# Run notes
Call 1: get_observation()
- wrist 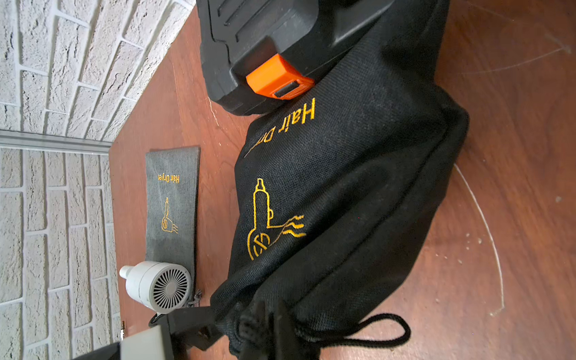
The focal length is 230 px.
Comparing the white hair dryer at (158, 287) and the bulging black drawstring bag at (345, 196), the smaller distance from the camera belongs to the bulging black drawstring bag.
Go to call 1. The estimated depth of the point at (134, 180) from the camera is 21.7 inches.
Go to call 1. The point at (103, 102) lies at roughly 22.4 inches from the camera.
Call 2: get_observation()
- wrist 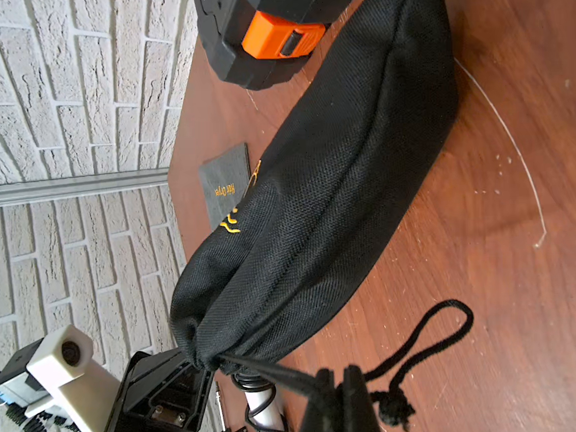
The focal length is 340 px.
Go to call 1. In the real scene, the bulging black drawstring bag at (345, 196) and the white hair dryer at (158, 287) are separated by 13.1 inches, point to point.
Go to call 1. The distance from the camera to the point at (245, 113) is 8.6 inches.
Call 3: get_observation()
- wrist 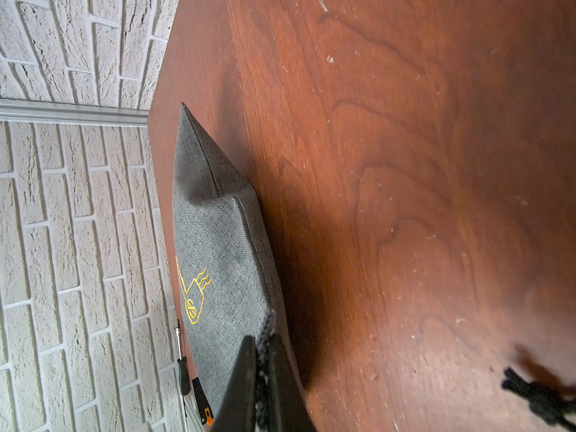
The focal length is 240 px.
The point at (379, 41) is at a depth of 4.7 inches.
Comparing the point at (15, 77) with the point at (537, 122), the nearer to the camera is the point at (537, 122).
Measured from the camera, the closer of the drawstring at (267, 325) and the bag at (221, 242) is the drawstring.
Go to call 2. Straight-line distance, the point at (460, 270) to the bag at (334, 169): 4.0 inches.
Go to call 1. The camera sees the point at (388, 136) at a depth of 4.9 inches.
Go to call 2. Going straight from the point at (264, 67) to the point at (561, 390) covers 10.1 inches.
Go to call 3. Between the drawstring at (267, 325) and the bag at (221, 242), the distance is 4.2 inches.
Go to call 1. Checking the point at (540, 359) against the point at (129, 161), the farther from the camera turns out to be the point at (129, 161).
